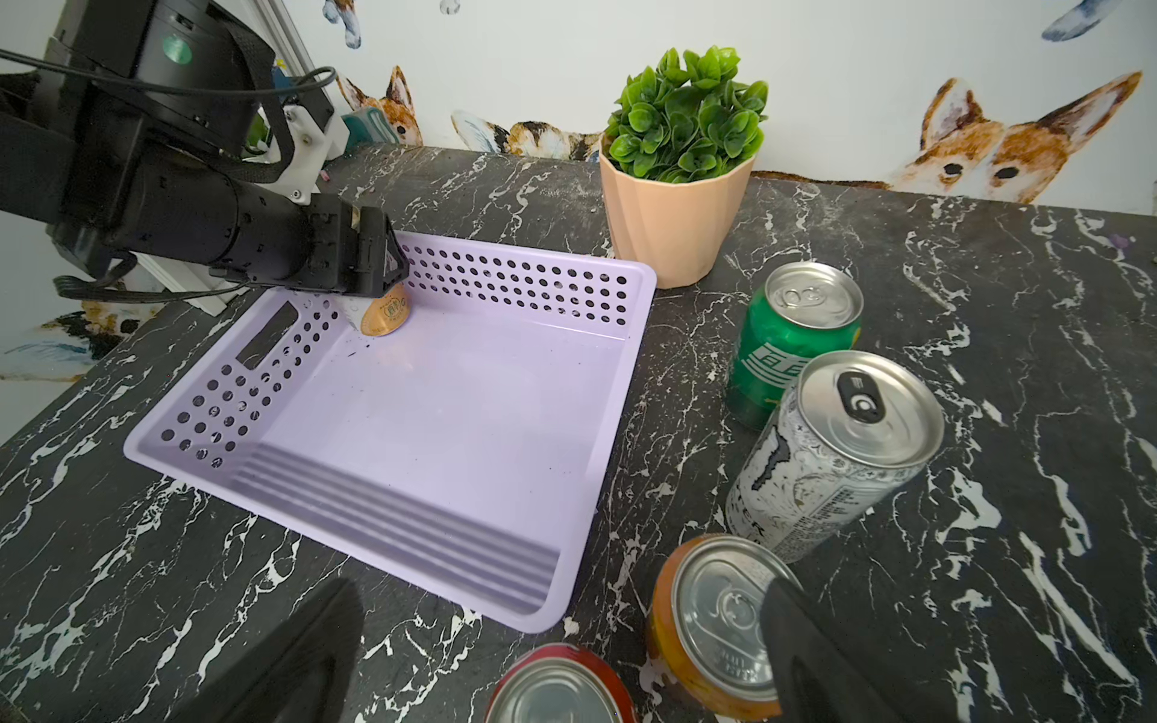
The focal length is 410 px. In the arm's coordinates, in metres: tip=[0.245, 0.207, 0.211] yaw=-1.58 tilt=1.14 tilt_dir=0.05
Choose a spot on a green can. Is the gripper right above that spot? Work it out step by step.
Green can: at (805, 307)
Where the gripper would land: (593, 648)
Error right in the image ≈ 0.137 m
Error up in the image ≈ 0.162 m
Image right, in the arm's axes = (cos(yaw), sin(yaw)) = (cos(-1.58), sin(-1.58)) = (-0.009, -1.000)
Image up, in the arm's axes = (-sin(yaw), cos(yaw)) = (1.000, -0.009)
Move = error right × image right + error up × image up = 0.137 × (-0.009, -1.000) + 0.162 × (1.000, -0.009) = (0.161, -0.138) m
Target = tip + move = (0.245, 0.207) + (0.161, -0.138) = (0.406, 0.069) m
Distance to move = √(0.161² + (-0.138)²) = 0.212 m
Lined up (within 0.02 m)? 0.212 ≥ 0.02, so no
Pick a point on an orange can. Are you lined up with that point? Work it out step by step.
Orange can: at (705, 638)
Where the gripper would land: (593, 648)
Error right in the image ≈ 0.045 m
Error up in the image ≈ 0.002 m
Image right, in the arm's axes = (cos(yaw), sin(yaw)) = (cos(-1.58), sin(-1.58)) = (-0.009, -1.000)
Image up, in the arm's axes = (-sin(yaw), cos(yaw)) = (1.000, -0.009)
Move = error right × image right + error up × image up = 0.045 × (-0.009, -1.000) + 0.002 × (1.000, -0.009) = (0.002, -0.045) m
Target = tip + move = (0.245, 0.207) + (0.002, -0.045) = (0.247, 0.162) m
Distance to move = √(0.002² + (-0.045)²) = 0.045 m
Lined up (within 0.02 m)? 0.045 ≥ 0.02, so no
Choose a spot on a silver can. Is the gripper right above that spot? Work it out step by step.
Silver can: at (853, 432)
Where the gripper would land: (593, 648)
Error right in the image ≈ 0.114 m
Error up in the image ≈ 0.067 m
Image right, in the arm's axes = (cos(yaw), sin(yaw)) = (cos(-1.58), sin(-1.58)) = (-0.009, -1.000)
Image up, in the arm's axes = (-sin(yaw), cos(yaw)) = (1.000, -0.009)
Move = error right × image right + error up × image up = 0.114 × (-0.009, -1.000) + 0.067 × (1.000, -0.009) = (0.066, -0.115) m
Target = tip + move = (0.245, 0.207) + (0.066, -0.115) = (0.311, 0.092) m
Distance to move = √(0.066² + (-0.115)²) = 0.133 m
Lined up (within 0.02 m)? 0.133 ≥ 0.02, so no
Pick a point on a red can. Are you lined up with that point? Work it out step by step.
Red can: at (560, 684)
Where the gripper would land: (593, 648)
Error right in the image ≈ -0.012 m
Error up in the image ≈ -0.011 m
Image right, in the arm's axes = (cos(yaw), sin(yaw)) = (cos(-1.58), sin(-1.58)) = (-0.009, -1.000)
Image up, in the arm's axes = (-sin(yaw), cos(yaw)) = (1.000, -0.009)
Move = error right × image right + error up × image up = -0.012 × (-0.009, -1.000) + (-0.011) × (1.000, -0.009) = (-0.011, 0.012) m
Target = tip + move = (0.245, 0.207) + (-0.011, 0.012) = (0.234, 0.219) m
Distance to move = √((-0.011)² + 0.012²) = 0.016 m
Lined up (within 0.02 m)? 0.016 < 0.02, so yes
